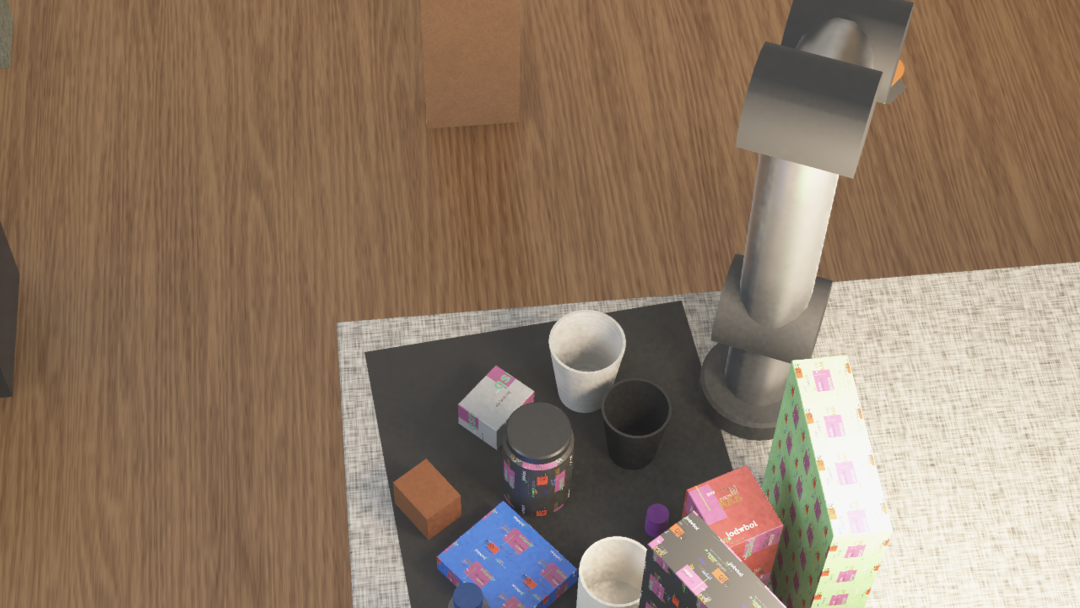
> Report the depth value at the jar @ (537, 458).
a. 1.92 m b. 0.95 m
a.
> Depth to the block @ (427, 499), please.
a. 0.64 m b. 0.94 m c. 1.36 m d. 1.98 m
d.
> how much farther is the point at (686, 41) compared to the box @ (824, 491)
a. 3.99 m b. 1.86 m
b.
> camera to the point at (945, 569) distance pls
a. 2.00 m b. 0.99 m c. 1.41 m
a.
